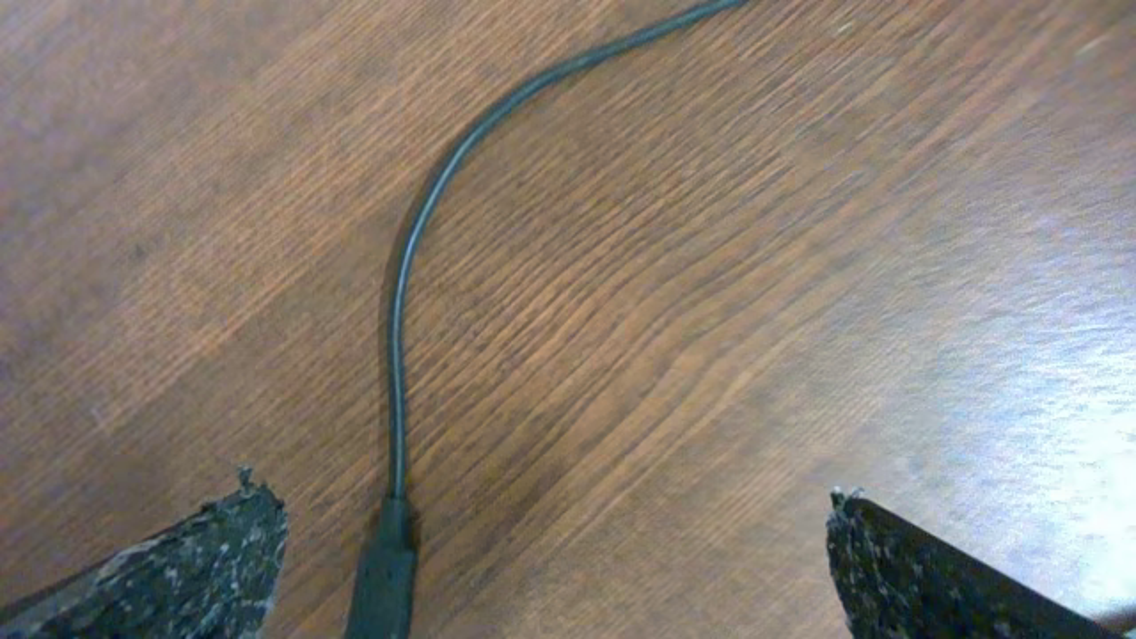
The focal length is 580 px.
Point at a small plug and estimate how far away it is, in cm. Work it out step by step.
Pixel: (384, 577)
Opposite edges: (359, 565), (413, 576)
Apparent size = √((413 − 359)² + (576 − 565)²) = 55 px
Real size ≈ 1.4 cm
Depth = focal length × real size / apparent size = 580 × 1.4 / 55 = 14.8 cm
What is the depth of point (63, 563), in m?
0.157
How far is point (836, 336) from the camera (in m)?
0.154
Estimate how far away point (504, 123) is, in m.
0.170
